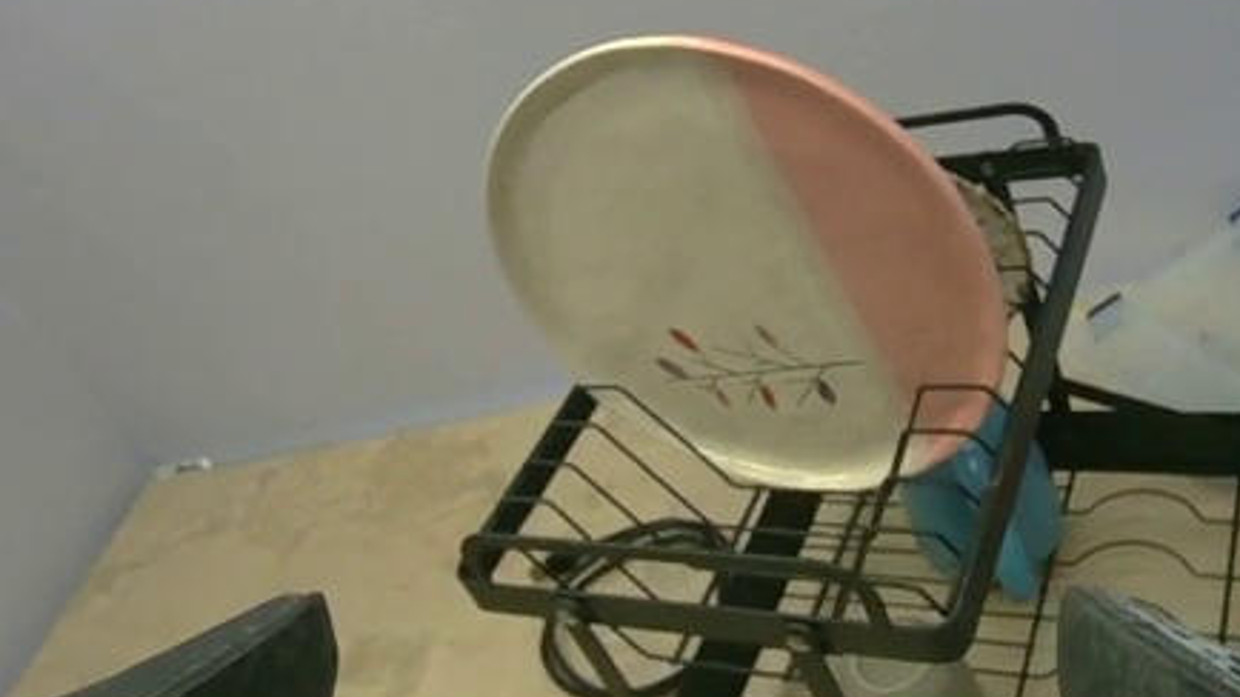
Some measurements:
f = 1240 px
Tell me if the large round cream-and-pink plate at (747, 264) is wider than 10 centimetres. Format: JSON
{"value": true}
